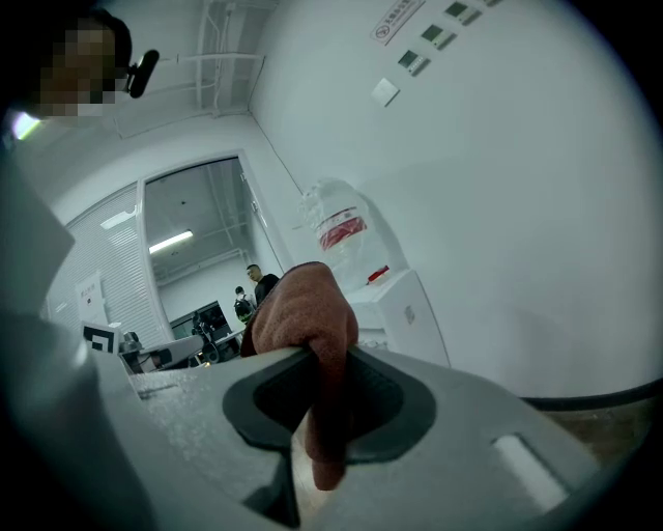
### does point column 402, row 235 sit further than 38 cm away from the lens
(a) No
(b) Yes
b

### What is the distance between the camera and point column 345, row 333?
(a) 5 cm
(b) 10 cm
b

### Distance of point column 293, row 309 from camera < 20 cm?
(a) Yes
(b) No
a

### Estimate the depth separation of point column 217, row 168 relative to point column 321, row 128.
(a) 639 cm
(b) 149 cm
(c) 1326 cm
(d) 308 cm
b

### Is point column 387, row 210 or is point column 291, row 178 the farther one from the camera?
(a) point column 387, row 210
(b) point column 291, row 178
b

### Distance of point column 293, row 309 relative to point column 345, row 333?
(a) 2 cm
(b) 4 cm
b

